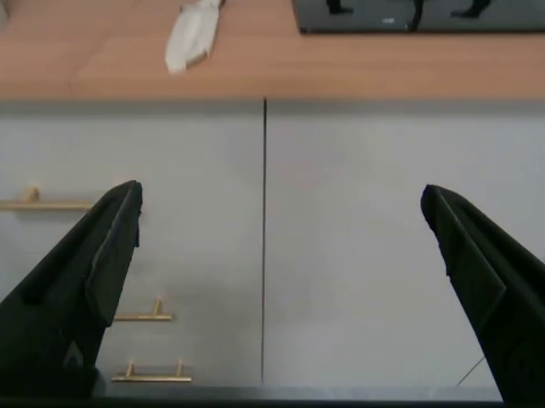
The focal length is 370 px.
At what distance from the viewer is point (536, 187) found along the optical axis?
431 millimetres

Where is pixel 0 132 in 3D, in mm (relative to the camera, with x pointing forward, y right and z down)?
(322, -244, -65)

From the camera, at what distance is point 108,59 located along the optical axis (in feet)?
1.065

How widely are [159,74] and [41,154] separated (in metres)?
0.146

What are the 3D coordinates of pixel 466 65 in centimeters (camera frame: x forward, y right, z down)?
(33.9, 17.3, -12.4)

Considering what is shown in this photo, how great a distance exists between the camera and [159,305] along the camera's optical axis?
1.915 ft

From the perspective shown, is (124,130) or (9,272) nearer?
(124,130)

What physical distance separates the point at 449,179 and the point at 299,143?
177 mm

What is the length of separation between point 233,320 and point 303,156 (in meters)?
0.384

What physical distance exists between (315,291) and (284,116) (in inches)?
13.24

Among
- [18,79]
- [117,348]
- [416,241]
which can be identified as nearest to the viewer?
[18,79]

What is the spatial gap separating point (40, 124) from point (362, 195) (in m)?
0.325

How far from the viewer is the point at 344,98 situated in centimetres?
31.9

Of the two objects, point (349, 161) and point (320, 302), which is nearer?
point (349, 161)

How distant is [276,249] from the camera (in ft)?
1.608

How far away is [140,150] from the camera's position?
1.140ft

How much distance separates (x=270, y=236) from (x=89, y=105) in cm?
25.2

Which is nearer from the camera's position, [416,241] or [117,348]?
[416,241]

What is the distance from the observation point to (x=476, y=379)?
84.9 cm

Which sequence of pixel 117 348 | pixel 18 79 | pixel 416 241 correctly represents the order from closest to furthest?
1. pixel 18 79
2. pixel 416 241
3. pixel 117 348

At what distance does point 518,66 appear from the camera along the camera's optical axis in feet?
1.119

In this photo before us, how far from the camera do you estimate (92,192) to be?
1.274 ft

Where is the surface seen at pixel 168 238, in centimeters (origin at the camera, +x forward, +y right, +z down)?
(45.9, -13.0, 4.3)
